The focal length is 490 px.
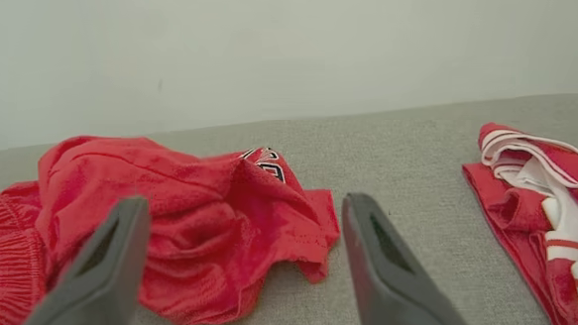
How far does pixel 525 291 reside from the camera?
239mm

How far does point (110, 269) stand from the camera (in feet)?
0.276

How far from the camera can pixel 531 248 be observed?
0.843ft

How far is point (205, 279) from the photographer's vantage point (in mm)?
233

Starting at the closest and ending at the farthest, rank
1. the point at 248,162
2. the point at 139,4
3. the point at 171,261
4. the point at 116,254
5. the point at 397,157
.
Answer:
the point at 116,254 < the point at 171,261 < the point at 248,162 < the point at 397,157 < the point at 139,4

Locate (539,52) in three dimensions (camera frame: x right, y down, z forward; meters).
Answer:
(0.308, -0.136, 0.624)

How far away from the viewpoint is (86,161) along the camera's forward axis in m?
0.227

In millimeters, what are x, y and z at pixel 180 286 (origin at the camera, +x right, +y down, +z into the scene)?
(-53, 60, 231)

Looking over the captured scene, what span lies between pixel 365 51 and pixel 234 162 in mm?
420

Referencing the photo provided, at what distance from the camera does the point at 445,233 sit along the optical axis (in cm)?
28.3

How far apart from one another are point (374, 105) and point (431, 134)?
0.253m

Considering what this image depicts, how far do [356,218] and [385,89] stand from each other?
1.852 feet

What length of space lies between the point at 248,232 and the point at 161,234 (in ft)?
0.154

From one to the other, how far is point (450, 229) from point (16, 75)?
0.594m

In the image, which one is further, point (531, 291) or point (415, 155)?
point (415, 155)

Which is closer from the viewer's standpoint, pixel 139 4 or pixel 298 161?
pixel 298 161

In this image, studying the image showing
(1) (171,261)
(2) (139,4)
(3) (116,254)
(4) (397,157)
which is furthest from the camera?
(2) (139,4)

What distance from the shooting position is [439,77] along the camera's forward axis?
0.638 m

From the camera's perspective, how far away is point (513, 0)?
1.964 ft

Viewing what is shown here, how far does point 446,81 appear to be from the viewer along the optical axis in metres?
0.640

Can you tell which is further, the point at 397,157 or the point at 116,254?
the point at 397,157

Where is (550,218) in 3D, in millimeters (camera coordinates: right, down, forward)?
(131, 28, 248)

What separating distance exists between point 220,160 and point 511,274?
16.0 centimetres
